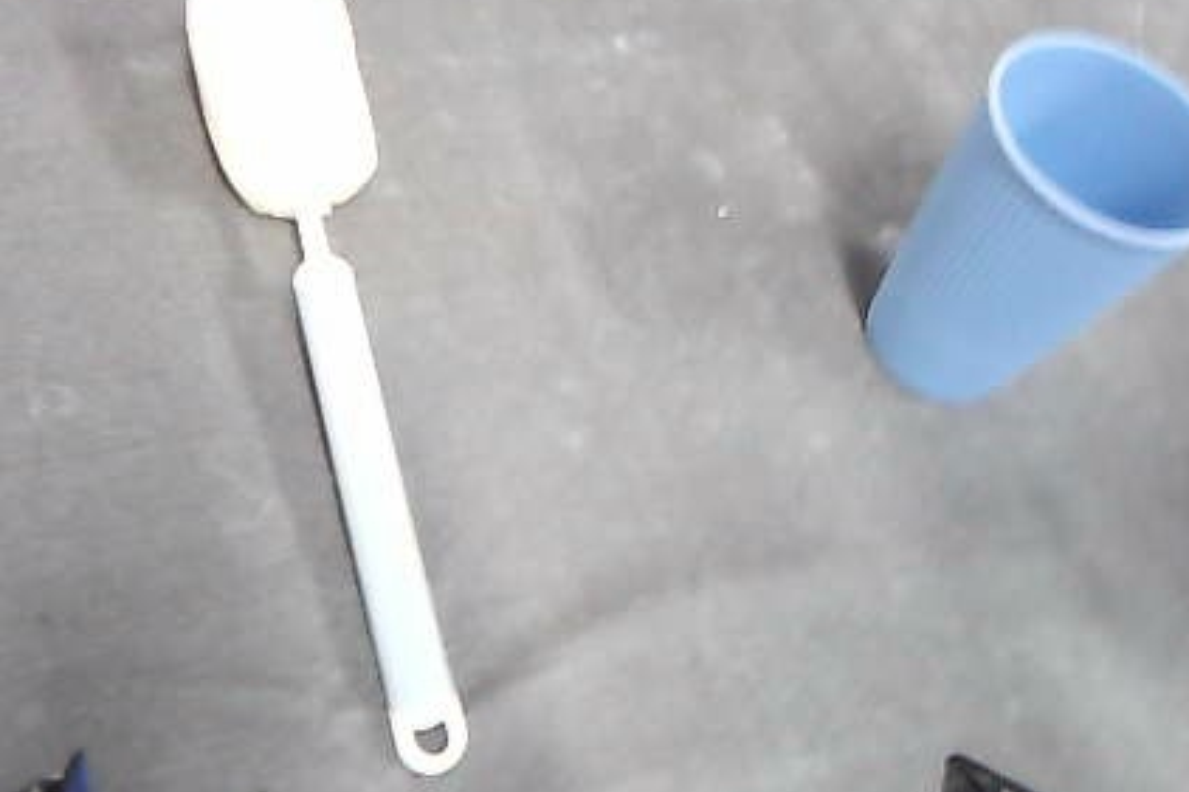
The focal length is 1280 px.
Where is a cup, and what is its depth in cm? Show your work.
Pixel: (1091, 170)
Endpoints: (968, 128), (1098, 312)
Size in the image = sqrt((1098 - 968)^2 + (312 - 128)^2) = 225 px
Physical size: about 7.2 cm
Depth = focal length * physical size / size in the image = 1280 * 7.2 / 225 = 41.0 cm
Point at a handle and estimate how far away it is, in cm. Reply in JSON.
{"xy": [426, 720], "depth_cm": 36.0}
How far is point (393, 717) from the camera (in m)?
0.360
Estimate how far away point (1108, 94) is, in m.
0.406
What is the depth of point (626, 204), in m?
0.480
